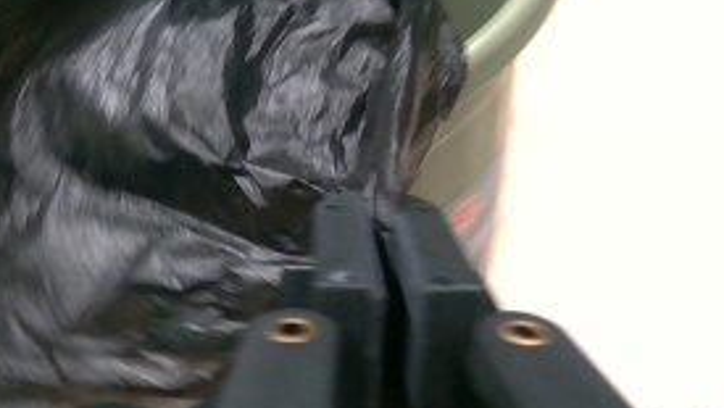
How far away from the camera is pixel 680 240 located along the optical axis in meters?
0.324

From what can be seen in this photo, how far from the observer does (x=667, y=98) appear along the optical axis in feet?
1.300

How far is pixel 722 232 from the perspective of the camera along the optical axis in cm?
32.3

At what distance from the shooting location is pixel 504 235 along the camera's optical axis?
34.5 cm

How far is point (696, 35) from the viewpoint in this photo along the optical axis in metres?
0.432

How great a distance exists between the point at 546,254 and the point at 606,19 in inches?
9.19

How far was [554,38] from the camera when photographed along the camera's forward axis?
459 millimetres

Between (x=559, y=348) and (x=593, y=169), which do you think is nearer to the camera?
(x=559, y=348)

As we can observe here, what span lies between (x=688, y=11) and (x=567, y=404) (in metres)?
0.483

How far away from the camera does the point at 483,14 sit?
248 mm

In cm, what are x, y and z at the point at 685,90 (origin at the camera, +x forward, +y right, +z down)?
(39.8, 21.5, -7.6)

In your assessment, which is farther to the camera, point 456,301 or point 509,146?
point 509,146

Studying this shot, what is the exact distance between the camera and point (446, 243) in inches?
3.43

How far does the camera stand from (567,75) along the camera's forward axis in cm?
42.7

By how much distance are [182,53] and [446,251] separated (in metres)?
0.121

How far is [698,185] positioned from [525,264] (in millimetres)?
114

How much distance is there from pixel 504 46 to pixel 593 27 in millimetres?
341

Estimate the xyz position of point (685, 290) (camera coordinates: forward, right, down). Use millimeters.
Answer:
(305, 164, 44)

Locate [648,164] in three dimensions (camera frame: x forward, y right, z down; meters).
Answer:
(0.361, 0.173, -0.024)

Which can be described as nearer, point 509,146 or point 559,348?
point 559,348

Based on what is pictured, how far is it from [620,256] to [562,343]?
0.919 ft
